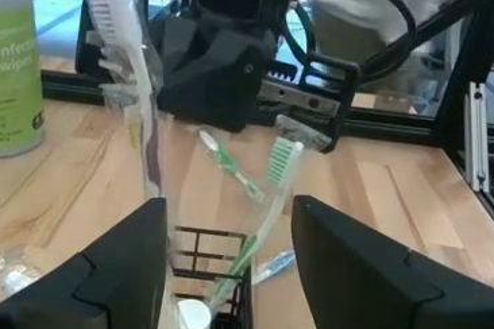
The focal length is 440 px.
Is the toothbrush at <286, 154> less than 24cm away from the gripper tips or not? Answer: yes
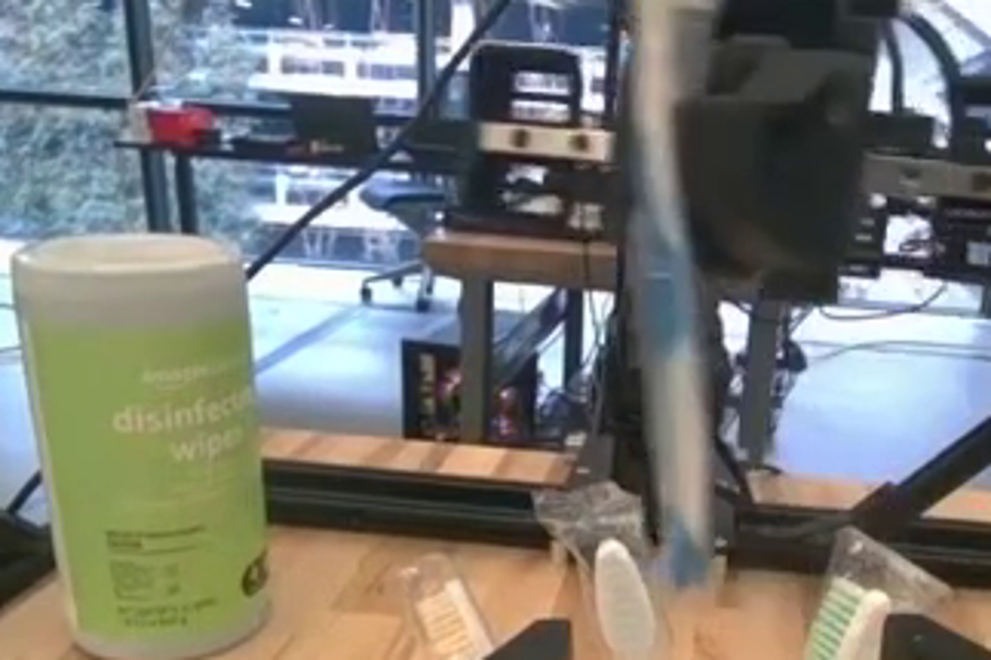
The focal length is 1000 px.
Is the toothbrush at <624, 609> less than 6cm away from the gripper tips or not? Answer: no
